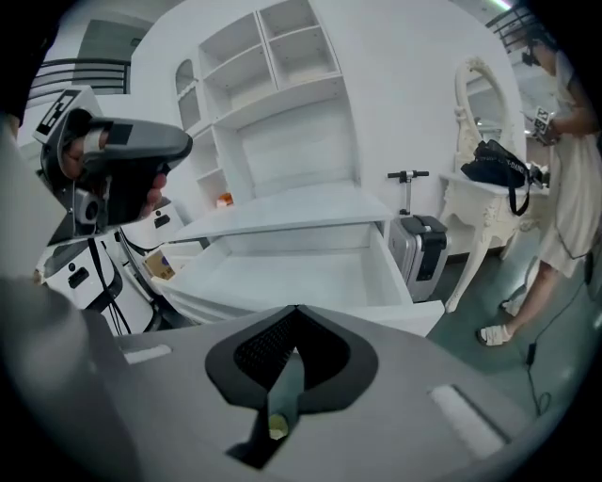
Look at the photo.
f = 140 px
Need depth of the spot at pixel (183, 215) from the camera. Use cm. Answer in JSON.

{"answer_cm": 128.2}

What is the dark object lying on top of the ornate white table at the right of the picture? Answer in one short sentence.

It is a dark bag with a strap.

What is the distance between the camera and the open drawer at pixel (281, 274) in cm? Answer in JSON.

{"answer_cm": 39.0}

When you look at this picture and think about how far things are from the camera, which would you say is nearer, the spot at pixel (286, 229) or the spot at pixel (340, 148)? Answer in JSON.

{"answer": "spot at pixel (286, 229)"}

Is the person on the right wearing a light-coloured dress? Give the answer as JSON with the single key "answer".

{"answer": "yes"}

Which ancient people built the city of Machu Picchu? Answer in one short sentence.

Machu Picchu was built by the Inca.

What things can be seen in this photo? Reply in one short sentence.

There is a white desk with shelves and a drawer, a grey and black suitcase, a white vanity table with a mirror, a dark bag, and a person in a light dress.

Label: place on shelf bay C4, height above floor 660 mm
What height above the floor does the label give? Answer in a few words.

660 mm

